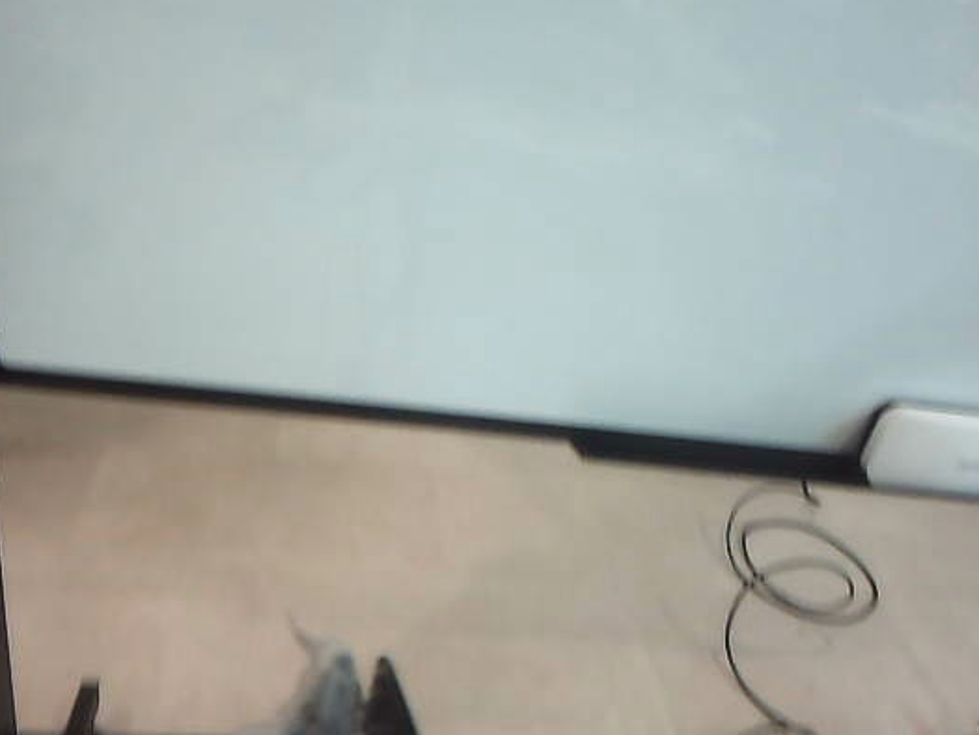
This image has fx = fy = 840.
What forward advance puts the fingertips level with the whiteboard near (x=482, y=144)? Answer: 42.3 cm
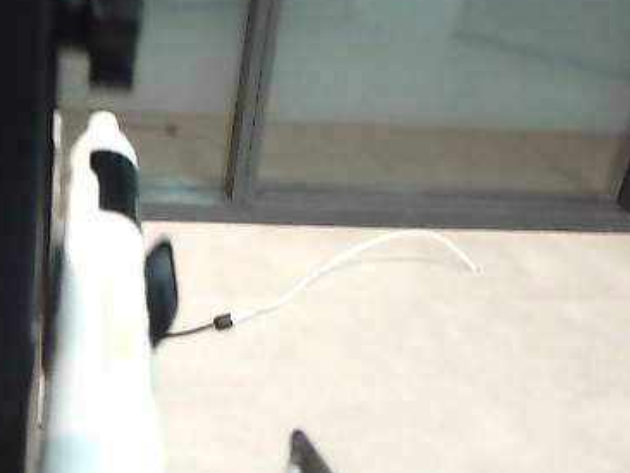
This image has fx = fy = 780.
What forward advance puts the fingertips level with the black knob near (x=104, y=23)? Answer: 2.3 cm
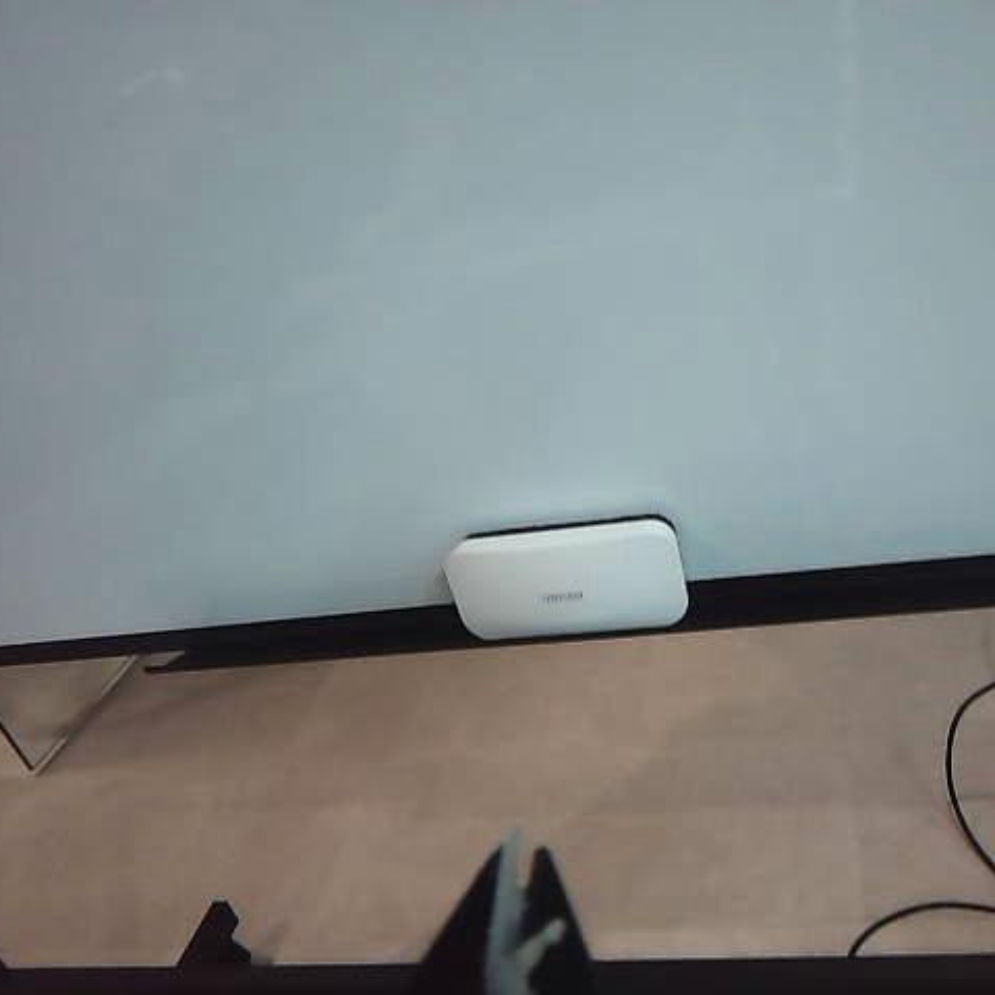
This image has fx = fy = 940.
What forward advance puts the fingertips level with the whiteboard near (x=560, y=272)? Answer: 37.0 cm
